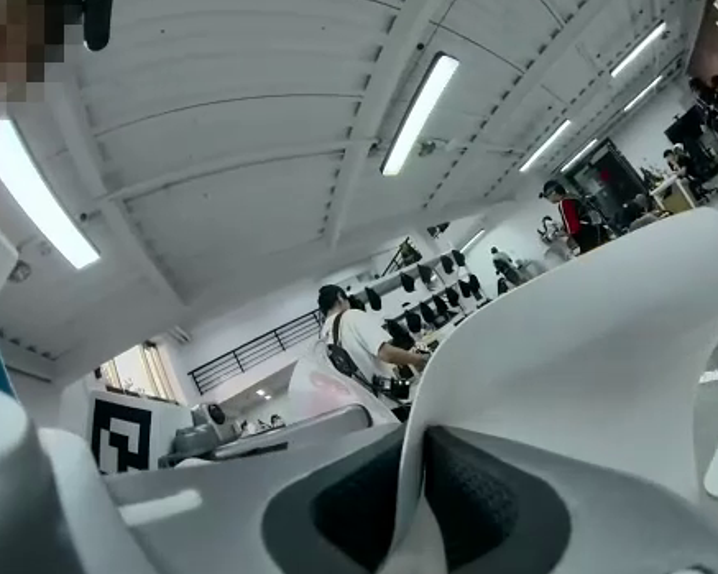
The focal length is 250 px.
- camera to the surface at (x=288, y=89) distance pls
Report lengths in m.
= 1.50
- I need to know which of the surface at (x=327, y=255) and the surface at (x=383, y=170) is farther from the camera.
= surface at (x=327, y=255)
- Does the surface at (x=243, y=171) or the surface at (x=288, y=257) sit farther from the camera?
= surface at (x=288, y=257)
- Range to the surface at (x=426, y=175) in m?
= 3.19
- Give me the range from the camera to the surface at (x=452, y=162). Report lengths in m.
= 3.14
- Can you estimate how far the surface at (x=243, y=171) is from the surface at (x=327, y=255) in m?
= 1.65
